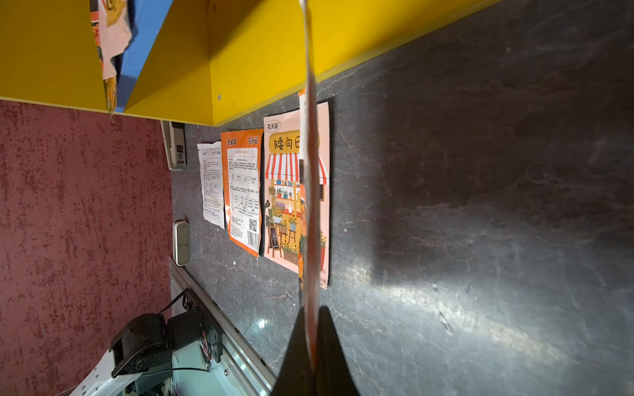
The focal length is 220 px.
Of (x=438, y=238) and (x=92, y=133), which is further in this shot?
(x=92, y=133)

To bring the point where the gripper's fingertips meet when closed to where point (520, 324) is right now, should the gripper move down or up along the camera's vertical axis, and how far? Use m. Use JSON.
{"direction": "down", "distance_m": 0.018}

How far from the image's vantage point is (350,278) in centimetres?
20.8

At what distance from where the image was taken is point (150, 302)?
70.9 centimetres

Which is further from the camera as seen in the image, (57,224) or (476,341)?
(57,224)

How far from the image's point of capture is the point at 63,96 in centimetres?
26.2

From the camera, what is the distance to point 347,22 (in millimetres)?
182

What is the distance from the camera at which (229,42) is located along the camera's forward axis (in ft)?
1.055

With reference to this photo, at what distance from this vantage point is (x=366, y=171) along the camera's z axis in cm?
18.9

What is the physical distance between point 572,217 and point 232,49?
0.377 m

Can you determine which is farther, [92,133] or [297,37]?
[92,133]

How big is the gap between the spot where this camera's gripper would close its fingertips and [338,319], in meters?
0.147

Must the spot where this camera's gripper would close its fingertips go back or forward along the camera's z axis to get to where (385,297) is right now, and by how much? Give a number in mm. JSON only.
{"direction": "forward", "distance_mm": 90}

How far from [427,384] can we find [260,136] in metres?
0.287

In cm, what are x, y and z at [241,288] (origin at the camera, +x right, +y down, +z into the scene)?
(-11.9, 14.8, 37.3)

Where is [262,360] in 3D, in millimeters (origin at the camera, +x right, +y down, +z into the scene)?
(-80, 248, 354)

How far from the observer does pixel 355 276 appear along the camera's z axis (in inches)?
8.04

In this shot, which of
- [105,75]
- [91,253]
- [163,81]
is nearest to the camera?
[105,75]

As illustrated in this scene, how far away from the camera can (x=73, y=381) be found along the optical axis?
0.601 metres

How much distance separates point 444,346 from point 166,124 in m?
0.638

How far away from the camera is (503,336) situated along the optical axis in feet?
0.431

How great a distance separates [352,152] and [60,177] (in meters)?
0.739

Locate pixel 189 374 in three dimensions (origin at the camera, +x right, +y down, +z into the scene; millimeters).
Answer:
(-351, 481, 634)

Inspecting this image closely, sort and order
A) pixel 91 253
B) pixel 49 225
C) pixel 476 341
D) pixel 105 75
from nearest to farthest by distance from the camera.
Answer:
1. pixel 476 341
2. pixel 105 75
3. pixel 49 225
4. pixel 91 253

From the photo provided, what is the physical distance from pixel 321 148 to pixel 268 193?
10.6cm

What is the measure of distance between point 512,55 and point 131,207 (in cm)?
83.3

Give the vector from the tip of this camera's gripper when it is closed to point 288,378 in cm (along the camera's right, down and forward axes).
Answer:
(-0.7, -0.3, -3.4)
